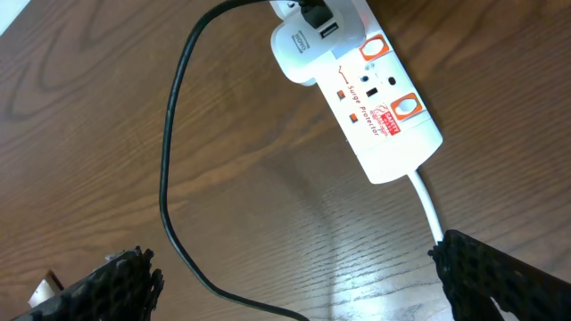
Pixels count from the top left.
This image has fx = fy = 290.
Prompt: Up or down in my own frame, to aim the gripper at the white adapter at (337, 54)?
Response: up

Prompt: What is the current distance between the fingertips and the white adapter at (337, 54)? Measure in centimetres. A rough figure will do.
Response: approximately 17 centimeters

